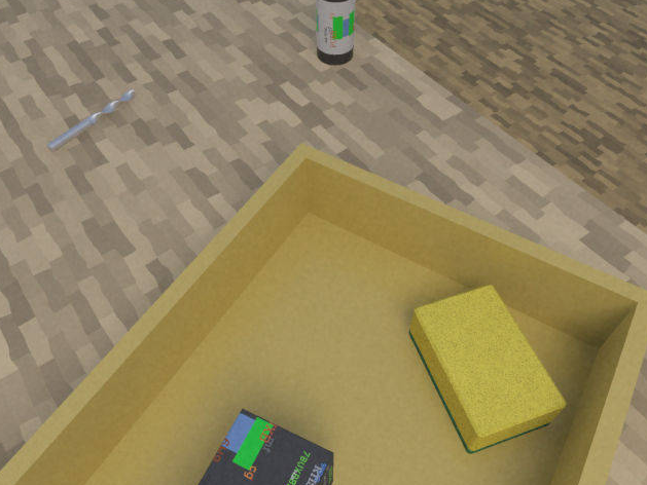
### Looking from the camera, how much further away is point <595, 32> than the sponge located at <483, 368>?
around 155.0 cm

### Find the depth of point <131, 396>.
around 39.7 cm

### Distance, the sponge located at <483, 368> to point <131, 396>?
around 24.8 cm

### camera to point <639, 275> distance pls
around 49.7 cm

### Depth comparison between point <30, 449> and point <219, 426>: which is farther?
point <219, 426>

